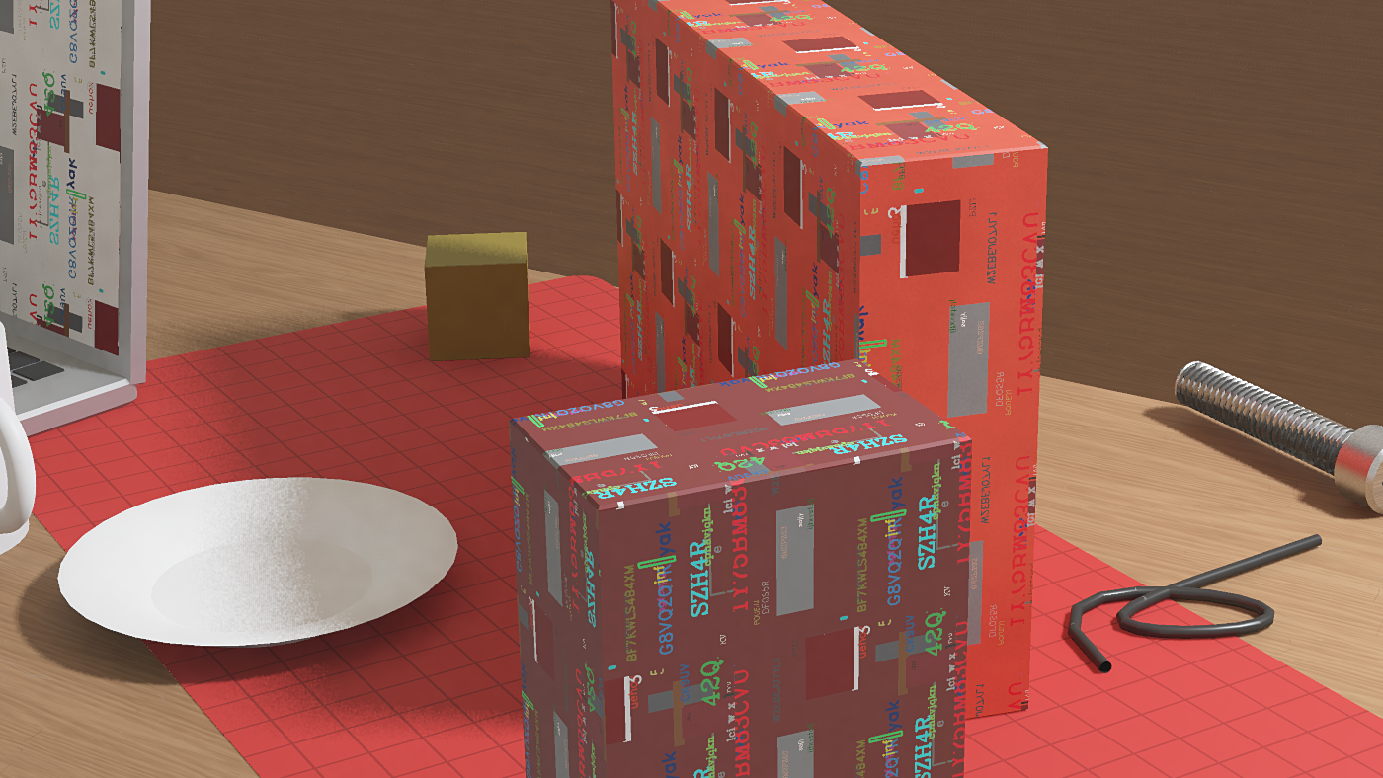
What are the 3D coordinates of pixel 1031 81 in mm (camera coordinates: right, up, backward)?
(587, 531, -4338)

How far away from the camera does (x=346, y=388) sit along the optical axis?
111.2 cm

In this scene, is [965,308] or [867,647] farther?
[965,308]

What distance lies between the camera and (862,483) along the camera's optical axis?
581mm

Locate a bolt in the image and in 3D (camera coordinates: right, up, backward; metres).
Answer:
(1290,429), at (0.238, -0.016, -0.997)

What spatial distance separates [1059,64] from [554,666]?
12.971ft

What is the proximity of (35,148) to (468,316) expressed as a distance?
0.205 meters

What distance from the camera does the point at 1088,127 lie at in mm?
4054

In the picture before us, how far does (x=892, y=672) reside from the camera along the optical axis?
60.3 centimetres

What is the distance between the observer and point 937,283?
0.763m

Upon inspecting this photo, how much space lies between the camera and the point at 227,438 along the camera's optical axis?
41.70 inches

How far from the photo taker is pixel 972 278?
76.5 centimetres

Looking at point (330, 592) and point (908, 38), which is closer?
point (330, 592)

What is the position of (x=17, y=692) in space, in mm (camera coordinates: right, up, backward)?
(-228, -103, -852)

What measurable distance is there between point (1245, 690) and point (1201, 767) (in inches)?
2.19

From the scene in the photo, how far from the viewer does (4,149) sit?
113.2 cm

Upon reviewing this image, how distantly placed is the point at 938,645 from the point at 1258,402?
1.471 ft

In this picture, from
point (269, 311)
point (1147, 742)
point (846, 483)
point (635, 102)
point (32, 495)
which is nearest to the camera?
point (846, 483)
